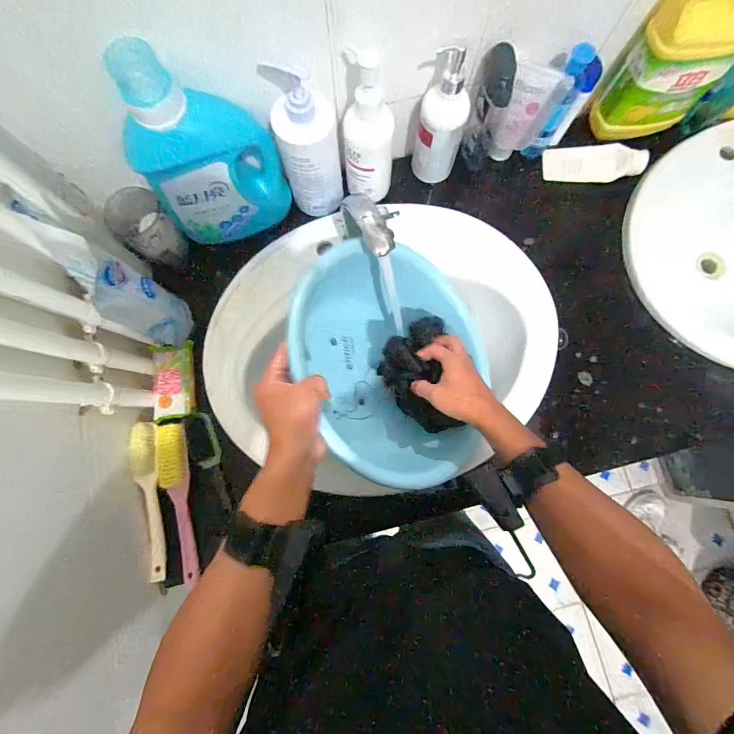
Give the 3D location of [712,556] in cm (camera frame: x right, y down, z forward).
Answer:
(119.8, 65.8, 125.0)

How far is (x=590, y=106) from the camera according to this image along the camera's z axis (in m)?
0.597

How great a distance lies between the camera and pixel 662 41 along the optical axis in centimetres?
47.1

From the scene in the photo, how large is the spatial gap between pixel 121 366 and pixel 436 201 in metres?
0.590

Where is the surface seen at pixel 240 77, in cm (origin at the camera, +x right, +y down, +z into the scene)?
(-21.3, -48.8, 60.7)

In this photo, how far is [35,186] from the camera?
0.408 m

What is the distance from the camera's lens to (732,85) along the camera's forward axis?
540 mm

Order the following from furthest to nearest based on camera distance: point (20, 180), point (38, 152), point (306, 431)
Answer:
point (38, 152)
point (20, 180)
point (306, 431)

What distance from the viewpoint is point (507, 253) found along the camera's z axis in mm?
593

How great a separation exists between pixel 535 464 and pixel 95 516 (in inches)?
20.61

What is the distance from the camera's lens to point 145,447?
52.3 centimetres

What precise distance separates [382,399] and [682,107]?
65.5cm

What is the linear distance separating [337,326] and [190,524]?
1.178 feet

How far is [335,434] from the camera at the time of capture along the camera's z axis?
0.518 meters

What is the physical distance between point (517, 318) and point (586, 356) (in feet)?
0.438

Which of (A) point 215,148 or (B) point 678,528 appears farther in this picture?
(B) point 678,528

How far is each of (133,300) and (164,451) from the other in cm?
21.4

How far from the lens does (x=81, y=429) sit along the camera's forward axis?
17.25 inches

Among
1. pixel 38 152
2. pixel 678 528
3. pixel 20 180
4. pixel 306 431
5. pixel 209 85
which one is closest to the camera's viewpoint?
pixel 306 431

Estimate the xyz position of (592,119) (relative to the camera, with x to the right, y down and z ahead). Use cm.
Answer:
(38.1, -41.8, 61.0)

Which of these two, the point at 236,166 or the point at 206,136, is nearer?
the point at 206,136

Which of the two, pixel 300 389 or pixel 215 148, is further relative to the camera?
pixel 215 148

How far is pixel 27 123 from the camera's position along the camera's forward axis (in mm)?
447
